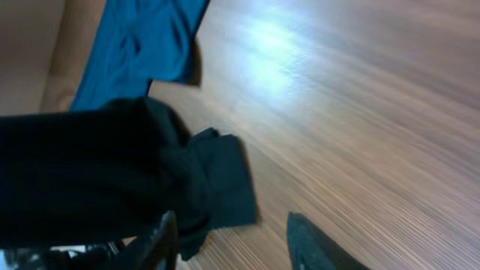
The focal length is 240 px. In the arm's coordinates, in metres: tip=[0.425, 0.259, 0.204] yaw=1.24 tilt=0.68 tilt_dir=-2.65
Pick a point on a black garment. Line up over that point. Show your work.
Black garment: pixel (64, 171)
Where the gripper would land: (332, 167)
Gap right in the image ≈ -0.294 m
Gap up in the image ≈ -0.011 m
Image right, in the arm's axes = (cos(yaw), sin(yaw)) = (cos(1.24), sin(1.24)) = (0.325, 0.946)
Image up, in the arm's axes = (-sin(yaw), cos(yaw)) = (-0.946, 0.325)
Move = gap right · image right + gap up · image up = -0.294 · (0.325, 0.946) + (-0.011) · (-0.946, 0.325) = (-0.085, -0.282) m
Target = tip + move = (0.425, 0.259) + (-0.085, -0.282) = (0.340, -0.023) m
Distance to move = √((-0.085)² + (-0.282)²) = 0.295 m
Lined up before the move (within 0.02 m)? 0.295 ≥ 0.02, so no
